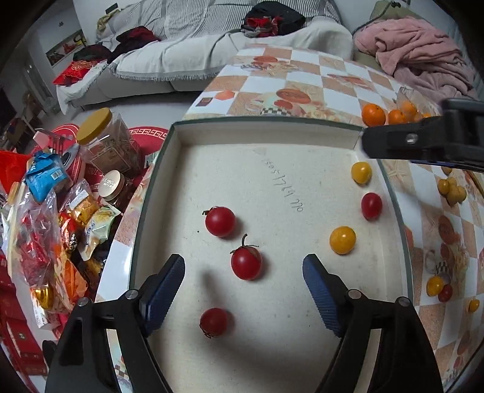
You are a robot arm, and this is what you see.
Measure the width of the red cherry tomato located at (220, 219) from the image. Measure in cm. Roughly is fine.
My estimate is 2 cm.
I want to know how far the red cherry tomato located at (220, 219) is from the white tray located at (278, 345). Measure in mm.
Around 106 mm.
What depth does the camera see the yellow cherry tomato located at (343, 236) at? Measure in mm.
About 125 mm from the camera.
